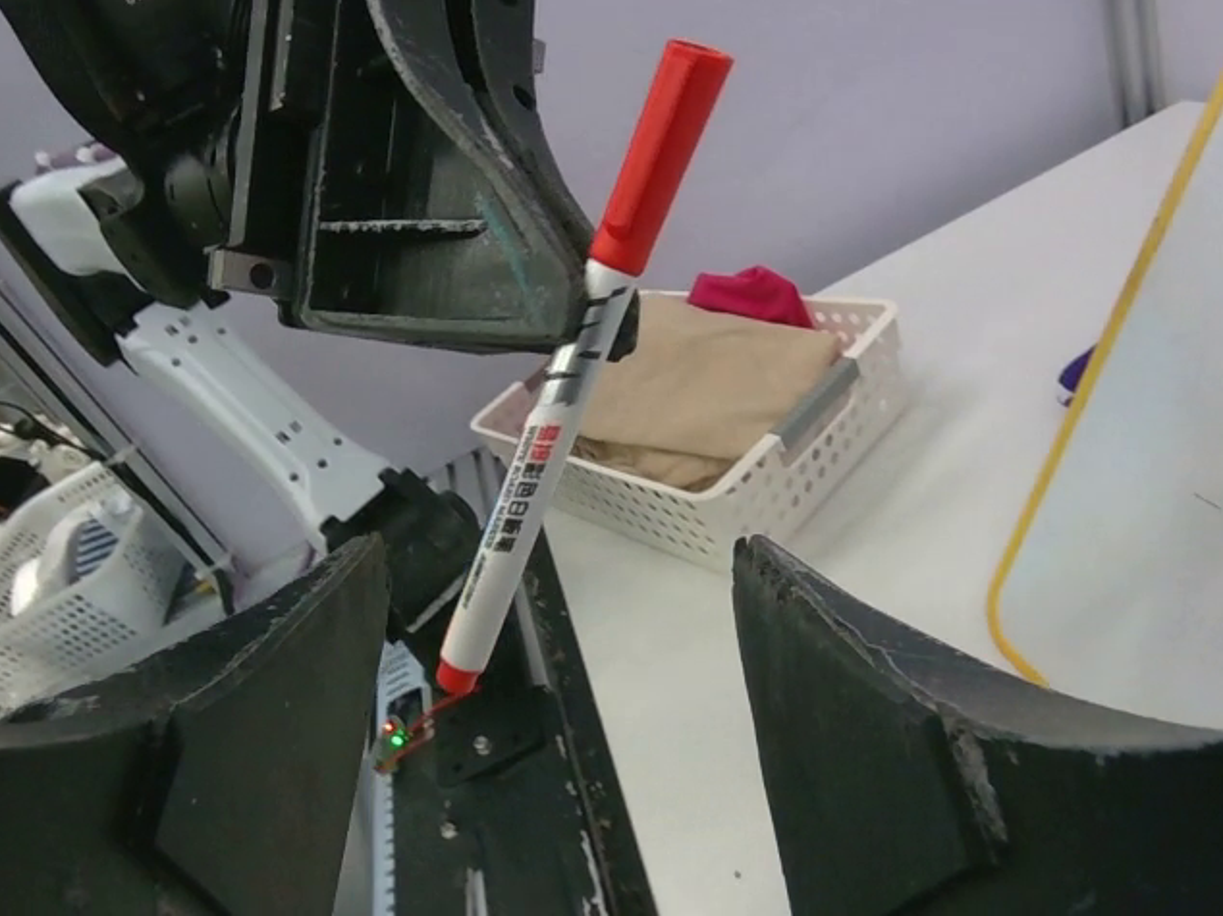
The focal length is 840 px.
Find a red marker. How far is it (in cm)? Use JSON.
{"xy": [693, 72], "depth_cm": 14.1}
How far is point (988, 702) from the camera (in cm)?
7.5
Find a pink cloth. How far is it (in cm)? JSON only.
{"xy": [755, 294], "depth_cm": 62.5}
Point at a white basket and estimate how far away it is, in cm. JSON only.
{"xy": [778, 483], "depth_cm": 52.1}
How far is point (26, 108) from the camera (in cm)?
66.0
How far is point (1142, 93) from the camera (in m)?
0.804
